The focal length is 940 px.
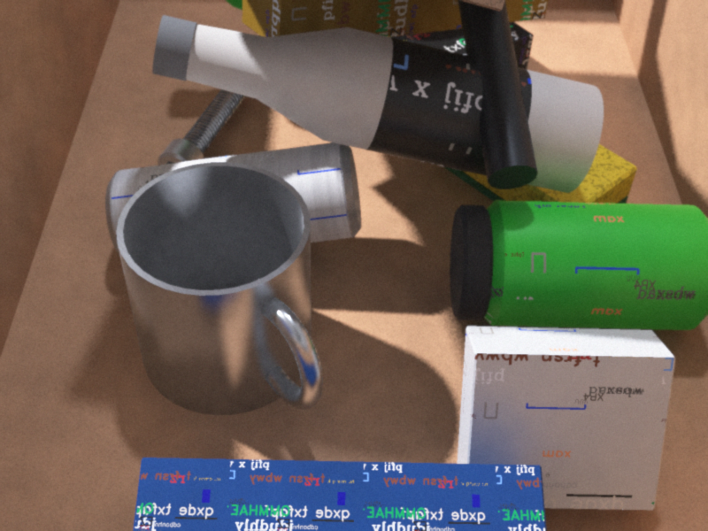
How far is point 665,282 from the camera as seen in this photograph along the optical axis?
1.543 ft

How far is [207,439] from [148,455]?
29mm

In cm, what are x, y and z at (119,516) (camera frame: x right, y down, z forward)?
(-10.7, 11.5, 43.0)

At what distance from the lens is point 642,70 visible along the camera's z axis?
673 millimetres

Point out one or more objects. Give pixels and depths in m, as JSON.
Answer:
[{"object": "box", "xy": [569, 410], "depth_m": 0.407}, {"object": "bottle", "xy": [386, 95], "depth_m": 0.470}, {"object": "bolt", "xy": [202, 130], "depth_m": 0.596}, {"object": "jar", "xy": [580, 265], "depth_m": 0.469}]

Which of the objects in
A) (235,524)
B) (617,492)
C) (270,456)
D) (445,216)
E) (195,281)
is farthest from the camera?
(445,216)

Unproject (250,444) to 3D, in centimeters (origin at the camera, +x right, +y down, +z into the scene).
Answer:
(-5.1, 8.7, 45.8)

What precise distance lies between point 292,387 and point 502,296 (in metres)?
0.115

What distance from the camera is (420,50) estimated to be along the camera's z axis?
0.483 meters

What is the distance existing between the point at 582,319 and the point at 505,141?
0.101 metres

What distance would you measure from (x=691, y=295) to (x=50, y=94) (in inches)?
15.06

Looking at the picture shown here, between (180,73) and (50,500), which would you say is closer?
(50,500)

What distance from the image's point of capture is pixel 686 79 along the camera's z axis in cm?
58.6

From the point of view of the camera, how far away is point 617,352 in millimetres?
403

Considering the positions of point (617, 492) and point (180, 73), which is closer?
point (617, 492)

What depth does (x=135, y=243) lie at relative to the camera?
1.498 ft

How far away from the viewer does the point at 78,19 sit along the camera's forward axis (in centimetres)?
62.0

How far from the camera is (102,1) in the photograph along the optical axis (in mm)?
680
